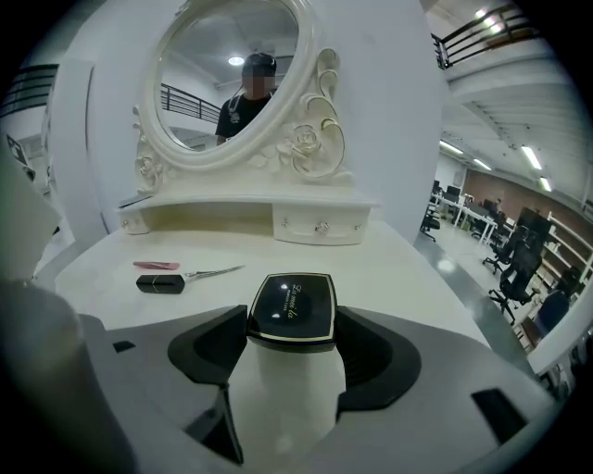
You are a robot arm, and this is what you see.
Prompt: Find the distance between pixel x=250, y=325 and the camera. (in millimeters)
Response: 96 mm

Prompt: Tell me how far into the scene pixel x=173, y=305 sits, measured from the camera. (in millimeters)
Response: 129 mm

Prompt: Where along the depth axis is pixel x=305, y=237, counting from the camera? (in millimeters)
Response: 249 mm

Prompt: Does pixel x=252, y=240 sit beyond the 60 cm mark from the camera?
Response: No

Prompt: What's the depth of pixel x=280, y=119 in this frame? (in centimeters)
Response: 24.5 cm

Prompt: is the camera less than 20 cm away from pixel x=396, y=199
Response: No

